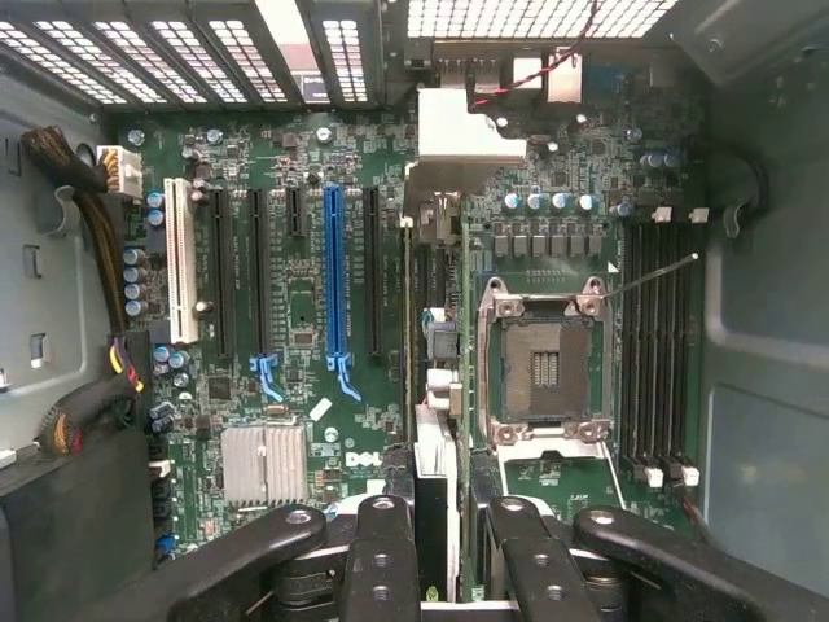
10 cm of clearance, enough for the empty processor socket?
Yes.

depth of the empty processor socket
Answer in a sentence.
The empty processor socket is at a depth of 28.6 cm.

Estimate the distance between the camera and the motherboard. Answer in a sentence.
The z-distance from the camera to the motherboard is 28.1 cm.

